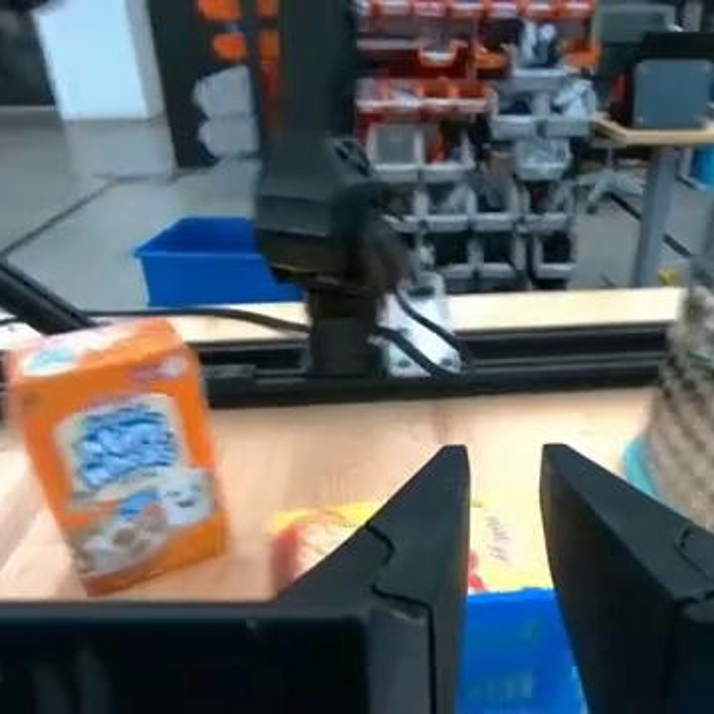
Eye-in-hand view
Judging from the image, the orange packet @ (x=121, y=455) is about 127 mm long.
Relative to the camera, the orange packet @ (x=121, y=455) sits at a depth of 291 mm.
